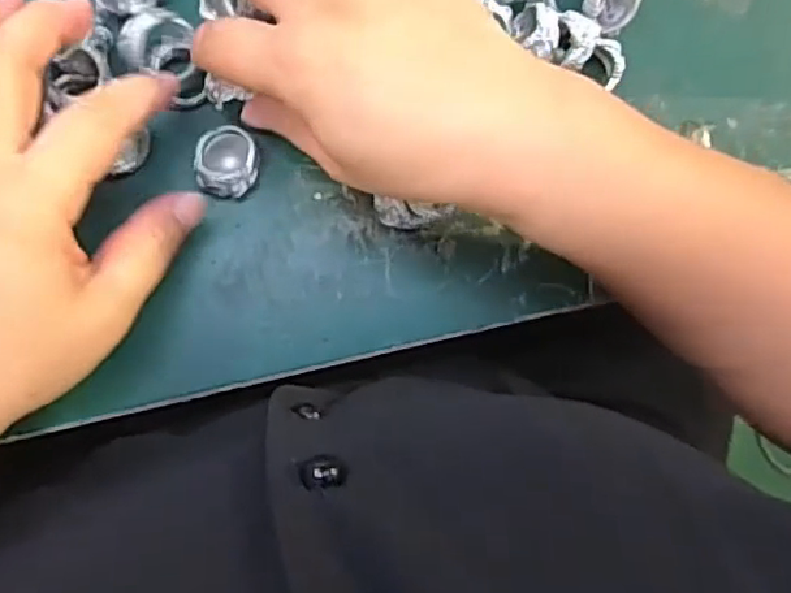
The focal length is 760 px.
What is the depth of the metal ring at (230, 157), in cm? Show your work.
Edge pixels: (226, 125), (226, 199)
Physical size ≈ 3.0 cm
Apparent size = 199 − 125 = 74 px
Distance = focal length × physical size ÷ apparent size = 760 × 3.0 ÷ 74 = 30.8 cm
